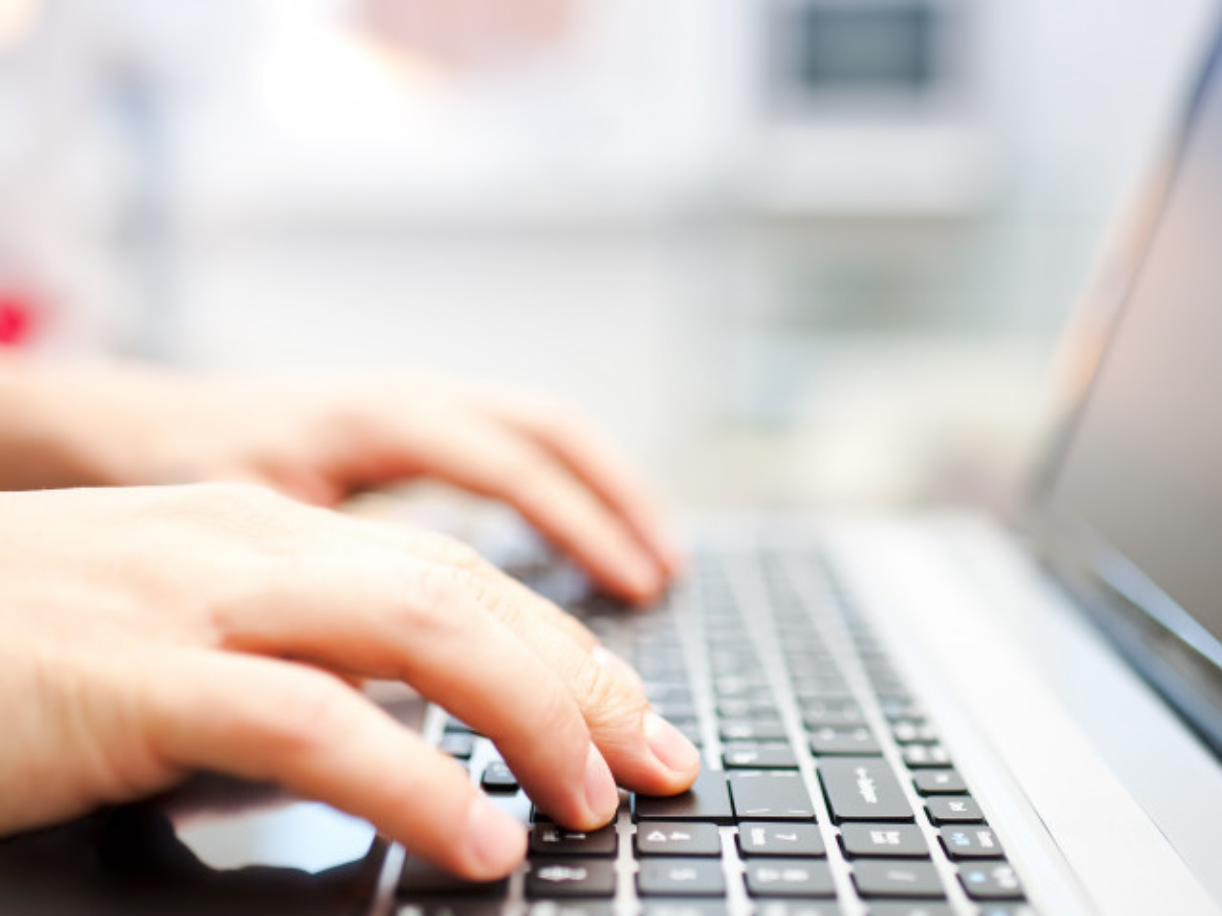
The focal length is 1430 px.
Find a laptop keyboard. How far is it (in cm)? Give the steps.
Pixel: (748, 832)
Edges: (396, 886), (966, 785)
Apparent size = √((966 − 396)² + (886 − 785)²) = 579 px
Actual size ≈ 10.3 cm
Distance from the camera = focal length × actual size / apparent size = 1430 × 10.3 / 579 = 25.4 cm
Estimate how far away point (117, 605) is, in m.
0.255
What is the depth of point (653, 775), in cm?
27.3
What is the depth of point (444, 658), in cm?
25.6
